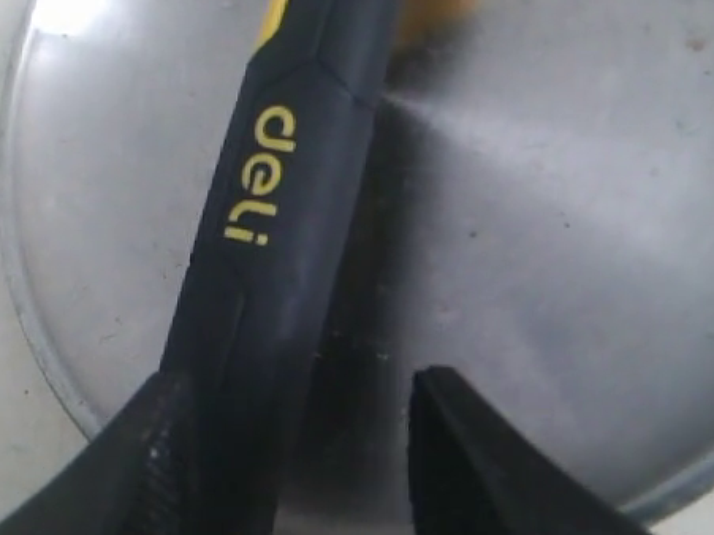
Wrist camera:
Operator: Would you say the surface at <532, 451> or the surface at <209, 176> is farther from the camera?
Robot: The surface at <209, 176>
Operator: How much extra depth does the surface at <5, 113> have over the surface at <564, 51>, in inches?
Robot: 1.3 inches
Operator: Camera-to-surface at <583, 70> range, in inches?
Robot: 5.8 inches
Operator: Depth reading at the surface at <513, 165>, in inches?
Robot: 5.9 inches
Operator: Give me the range from the camera to the surface at <206, 488>. Report lengths in inches.
Robot: 4.3 inches
Operator: Estimate the real-world distance between the surface at <532, 451> and the surface at <513, 165>. Report lengths in inches.
Robot: 2.7 inches
